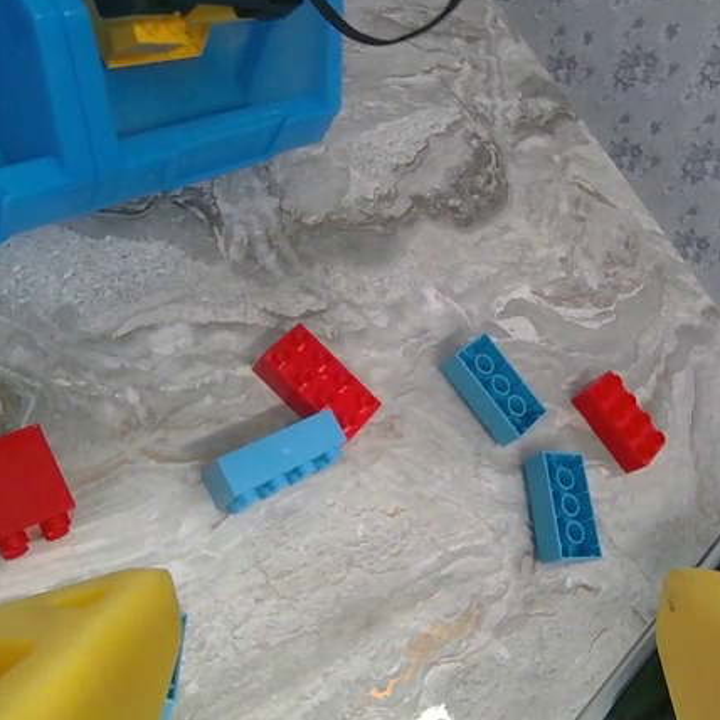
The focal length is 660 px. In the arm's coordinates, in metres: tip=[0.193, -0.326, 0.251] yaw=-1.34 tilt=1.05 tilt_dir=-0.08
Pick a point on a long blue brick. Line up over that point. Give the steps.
Long blue brick: at (253, 473)
Where the gripper would land: (152, 690)
Gap right in the picture ≈ 0.022 m
Gap up in the picture ≈ 0.088 m
Picture right, in the arm's axes = (cos(yaw), sin(yaw)) = (cos(-1.34), sin(-1.34)) = (0.229, -0.973)
Picture up, in the arm's axes = (-sin(yaw), cos(yaw)) = (0.973, 0.229)
Move = gap right × picture right + gap up × picture up = 0.022 × (0.229, -0.973) + 0.088 × (0.973, 0.229) = (0.091, -0.001) m
Target = tip + move = (0.193, -0.326) + (0.091, -0.001) = (0.284, -0.327) m
Distance to move = √(0.091² + (-0.001)²) = 0.091 m
Already lined up (within 0.02 m)? 0.091 ≥ 0.02, so no
